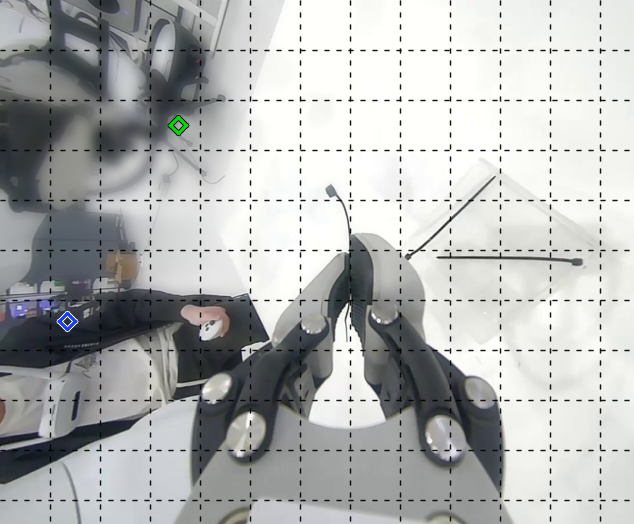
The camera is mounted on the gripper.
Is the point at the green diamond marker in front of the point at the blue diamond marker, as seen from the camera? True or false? false
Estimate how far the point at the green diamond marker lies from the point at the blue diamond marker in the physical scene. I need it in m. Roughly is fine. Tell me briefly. Somewhere around 2.8 m.
